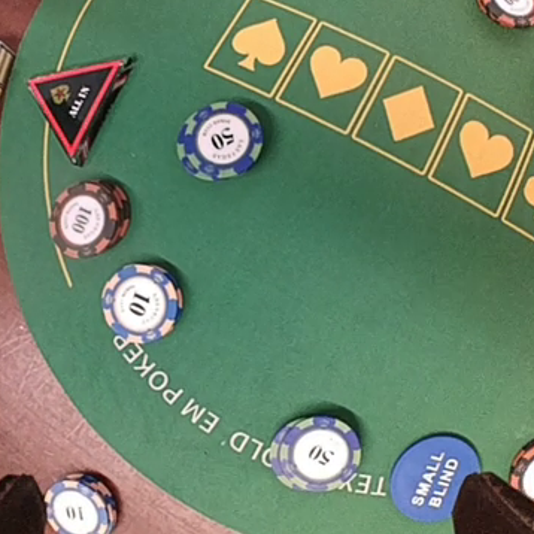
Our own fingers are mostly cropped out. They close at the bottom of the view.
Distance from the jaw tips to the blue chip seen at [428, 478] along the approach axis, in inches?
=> approximately 3.9 in
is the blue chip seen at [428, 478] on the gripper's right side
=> yes
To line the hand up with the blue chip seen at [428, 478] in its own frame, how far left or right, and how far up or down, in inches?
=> right: 3.7 in; down: 4.5 in
